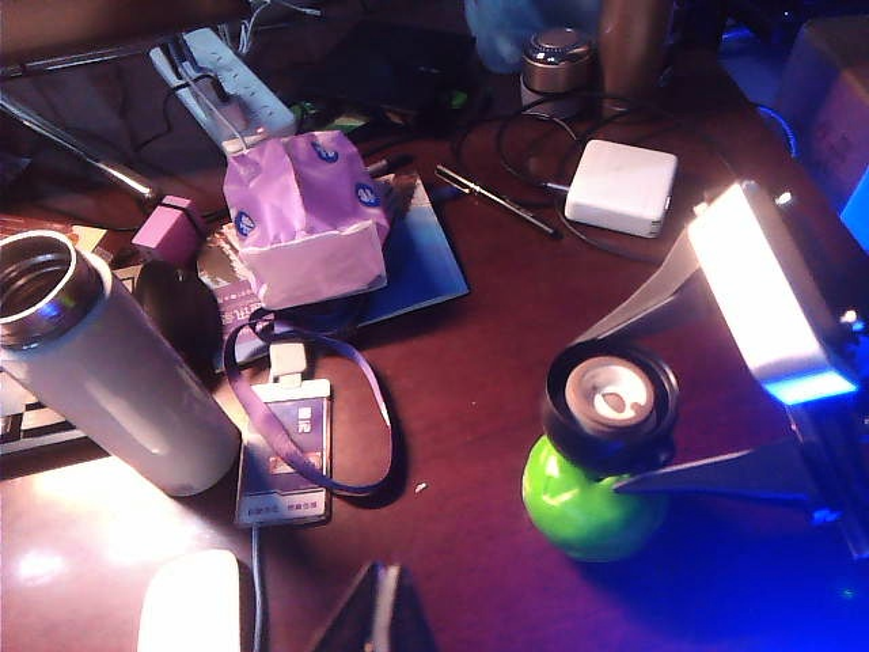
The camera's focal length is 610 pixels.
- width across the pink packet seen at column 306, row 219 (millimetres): 121
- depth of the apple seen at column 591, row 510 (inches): 13
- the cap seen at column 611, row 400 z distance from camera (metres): 0.30
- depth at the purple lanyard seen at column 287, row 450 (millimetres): 425
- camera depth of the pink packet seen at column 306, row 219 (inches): 17
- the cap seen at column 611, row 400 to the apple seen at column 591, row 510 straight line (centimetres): 7
